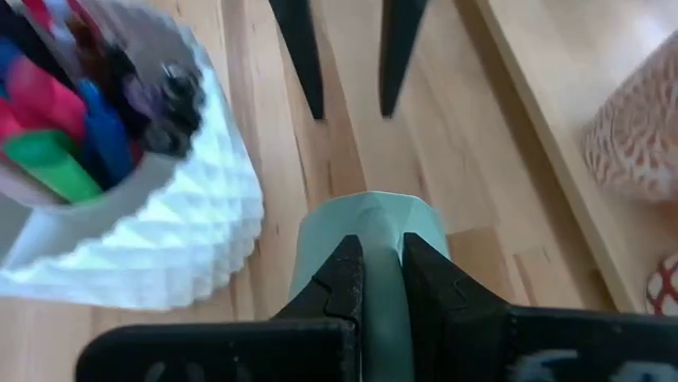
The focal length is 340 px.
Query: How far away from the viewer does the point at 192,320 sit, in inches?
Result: 8.2 in
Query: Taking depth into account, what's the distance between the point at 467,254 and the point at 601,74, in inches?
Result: 6.3 in
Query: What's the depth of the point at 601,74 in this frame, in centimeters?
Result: 24.3 cm
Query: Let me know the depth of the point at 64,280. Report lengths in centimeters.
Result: 10.6 cm
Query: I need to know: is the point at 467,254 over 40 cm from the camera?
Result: No
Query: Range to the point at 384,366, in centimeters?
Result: 8.2 cm
